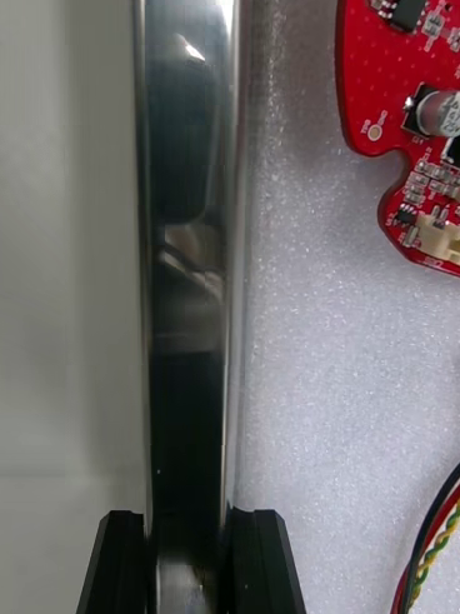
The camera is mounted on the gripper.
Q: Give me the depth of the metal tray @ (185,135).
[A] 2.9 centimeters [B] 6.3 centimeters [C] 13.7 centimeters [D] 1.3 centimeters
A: B
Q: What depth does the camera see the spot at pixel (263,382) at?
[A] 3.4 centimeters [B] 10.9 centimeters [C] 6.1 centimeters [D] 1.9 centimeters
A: B
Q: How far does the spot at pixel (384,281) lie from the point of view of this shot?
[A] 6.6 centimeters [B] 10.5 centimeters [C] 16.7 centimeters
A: B
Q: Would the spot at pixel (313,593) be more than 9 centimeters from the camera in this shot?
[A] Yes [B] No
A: A
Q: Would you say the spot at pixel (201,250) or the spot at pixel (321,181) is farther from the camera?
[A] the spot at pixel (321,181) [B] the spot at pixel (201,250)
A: A
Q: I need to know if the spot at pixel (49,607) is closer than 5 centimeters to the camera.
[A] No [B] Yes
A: A
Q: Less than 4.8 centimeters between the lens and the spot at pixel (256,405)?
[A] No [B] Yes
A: A
